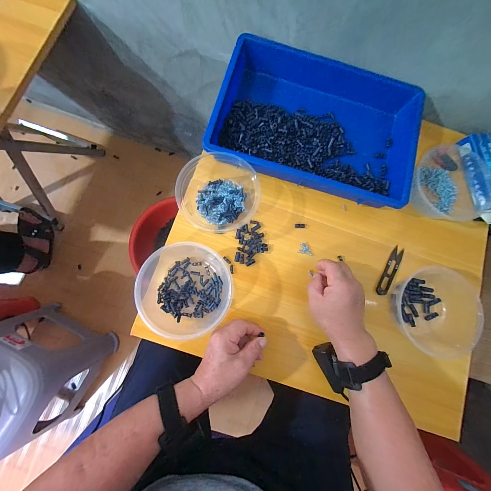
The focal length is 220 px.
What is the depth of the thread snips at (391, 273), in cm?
41.7
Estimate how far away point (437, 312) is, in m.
0.365
